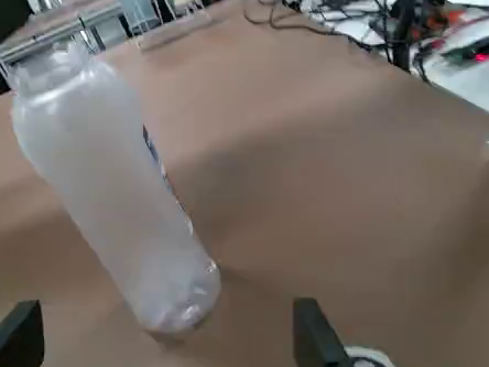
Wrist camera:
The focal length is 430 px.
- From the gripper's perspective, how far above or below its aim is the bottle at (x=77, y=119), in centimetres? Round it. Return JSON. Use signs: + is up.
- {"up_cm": 6}
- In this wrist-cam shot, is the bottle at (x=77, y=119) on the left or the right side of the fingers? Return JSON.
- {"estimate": "left"}
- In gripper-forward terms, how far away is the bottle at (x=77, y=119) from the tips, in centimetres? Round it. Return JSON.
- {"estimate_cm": 13}
